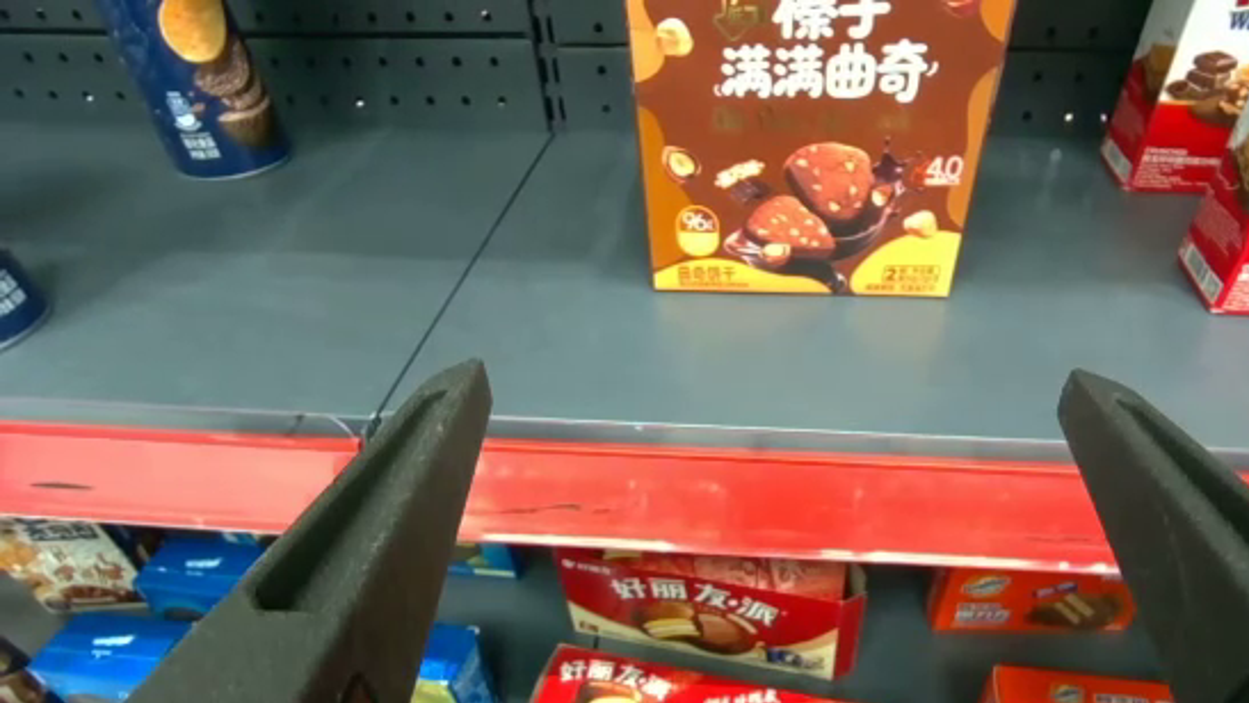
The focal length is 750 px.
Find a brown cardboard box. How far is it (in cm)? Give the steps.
Position in the image: (816, 138)
Endpoints: (638, 148), (982, 148)
Span in the image = 982 - 638 = 344 px
Real span ~ 13.7 cm
Depth = focal length * real span / span in the image = 750 * 13.7 / 344 = 29.9 cm
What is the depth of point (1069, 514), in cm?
27.1
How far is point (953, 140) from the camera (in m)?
0.29
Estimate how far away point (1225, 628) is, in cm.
8.4
